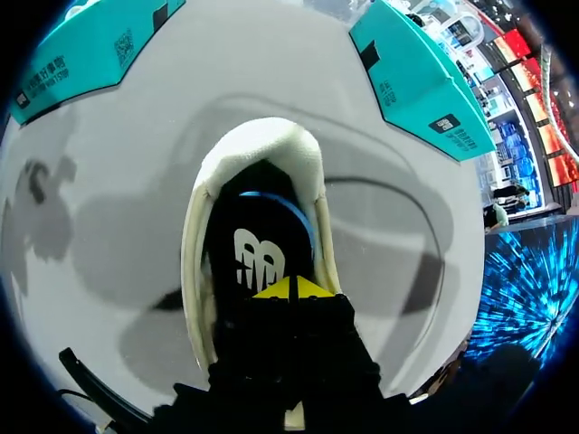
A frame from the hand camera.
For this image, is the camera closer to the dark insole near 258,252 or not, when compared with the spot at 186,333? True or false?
True

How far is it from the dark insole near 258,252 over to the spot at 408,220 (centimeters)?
Roughly 24.3 centimeters.

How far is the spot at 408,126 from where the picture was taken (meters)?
0.267 meters, roughly.

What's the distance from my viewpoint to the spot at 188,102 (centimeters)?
Somewhere near 16.3 centimeters.

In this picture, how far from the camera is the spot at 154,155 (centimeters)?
It's about 14.5 centimeters away.

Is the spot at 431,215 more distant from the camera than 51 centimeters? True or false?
False

